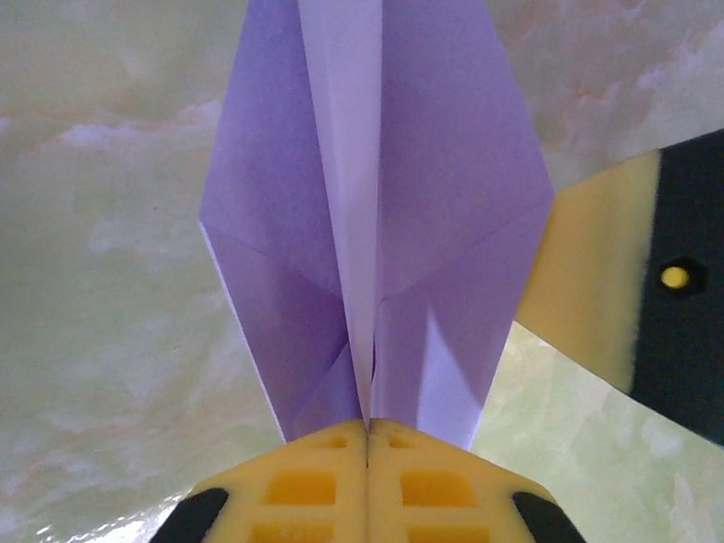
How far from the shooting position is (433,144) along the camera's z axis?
8.1 cm

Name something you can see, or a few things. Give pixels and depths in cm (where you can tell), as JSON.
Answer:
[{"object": "table", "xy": [95, 227], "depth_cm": 9.6}, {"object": "paper plane", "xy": [374, 227]}]

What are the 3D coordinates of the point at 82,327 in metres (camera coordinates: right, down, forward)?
(-0.059, 0.012, 0.096)

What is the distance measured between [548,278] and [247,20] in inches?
3.43

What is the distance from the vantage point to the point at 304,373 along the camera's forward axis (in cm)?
9.4

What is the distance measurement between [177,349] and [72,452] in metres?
0.03

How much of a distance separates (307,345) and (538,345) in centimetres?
8.9

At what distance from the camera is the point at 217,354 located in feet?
0.35

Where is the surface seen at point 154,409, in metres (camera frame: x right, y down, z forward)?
(-0.047, 0.031, 0.102)

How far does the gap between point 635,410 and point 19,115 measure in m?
0.21

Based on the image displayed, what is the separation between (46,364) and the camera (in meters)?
0.09

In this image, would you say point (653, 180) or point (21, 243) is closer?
point (653, 180)

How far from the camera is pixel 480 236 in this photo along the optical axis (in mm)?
85

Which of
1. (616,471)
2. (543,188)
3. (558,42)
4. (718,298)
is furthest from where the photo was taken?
(616,471)

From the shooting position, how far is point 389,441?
0.262 feet

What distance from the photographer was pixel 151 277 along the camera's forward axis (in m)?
0.10

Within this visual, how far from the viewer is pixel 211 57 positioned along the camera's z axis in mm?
103

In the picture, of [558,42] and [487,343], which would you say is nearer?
[487,343]
